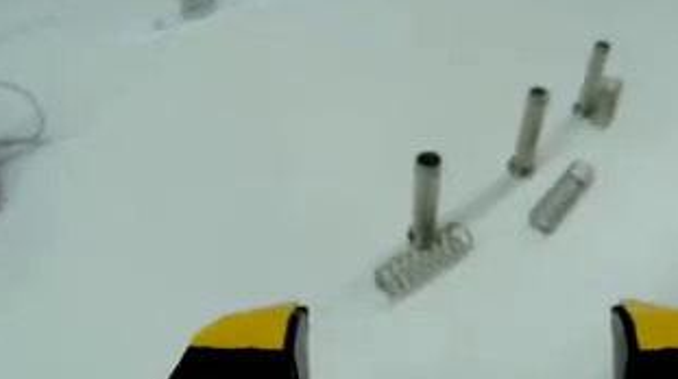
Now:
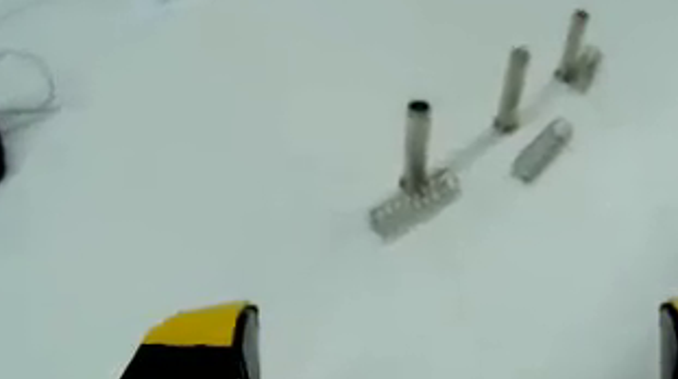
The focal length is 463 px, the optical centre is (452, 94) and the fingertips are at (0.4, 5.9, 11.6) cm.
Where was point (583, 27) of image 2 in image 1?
[604, 58]
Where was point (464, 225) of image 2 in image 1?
[478, 282]
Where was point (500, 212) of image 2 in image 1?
[516, 266]
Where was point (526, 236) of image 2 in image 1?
[545, 293]
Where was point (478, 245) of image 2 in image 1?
[493, 305]
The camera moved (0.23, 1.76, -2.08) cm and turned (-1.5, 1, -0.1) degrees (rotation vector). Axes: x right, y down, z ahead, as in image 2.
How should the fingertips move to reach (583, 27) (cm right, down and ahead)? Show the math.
Match in image 1: (604, 58)
Lens distortion: too large to triangulate
Estimated depth ≈ 32.8 cm
Right of the camera ≈ 9.6 cm
Down from the camera ≈ -4.9 cm
Offset = (right, down, depth) - fingertips = (9.6, -4.9, 32.8) - (0.4, 5.9, 11.6) = (9.2, -10.8, 21.2) cm
Is that point where the fingertips would close? no
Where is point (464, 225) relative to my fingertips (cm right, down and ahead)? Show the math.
Match in image 1: (478, 282)
Lens distortion: too large to triangulate
Estimated depth ≈ 23.8 cm
Right of the camera ≈ 0.6 cm
Down from the camera ≈ 7.0 cm
Offset = (right, down, depth) - fingertips = (0.6, 7.0, 23.8) - (0.4, 5.9, 11.6) = (0.2, 1.1, 12.2) cm
Is that point where the fingertips would close? no
